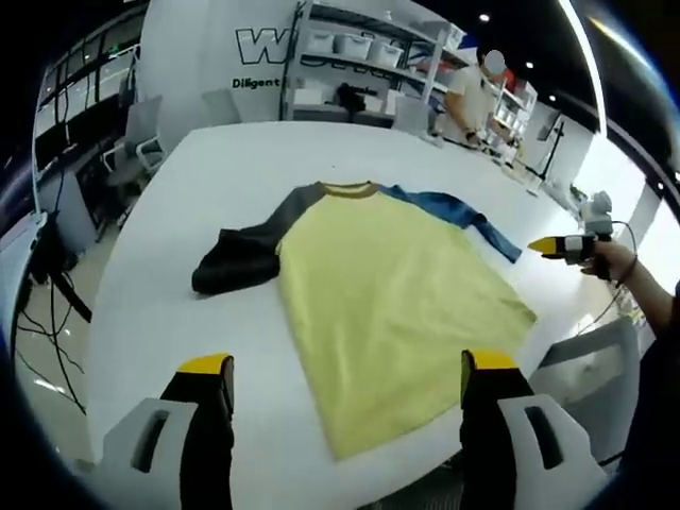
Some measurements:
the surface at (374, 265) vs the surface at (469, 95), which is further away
The surface at (469, 95).
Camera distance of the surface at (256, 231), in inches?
11.1 inches.
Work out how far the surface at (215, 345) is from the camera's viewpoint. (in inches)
7.4 inches.
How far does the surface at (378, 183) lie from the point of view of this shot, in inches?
20.3 inches.
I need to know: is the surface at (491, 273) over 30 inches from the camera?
No.
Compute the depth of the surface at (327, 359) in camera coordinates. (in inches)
8.0 inches.
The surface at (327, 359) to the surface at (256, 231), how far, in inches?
7.3 inches.
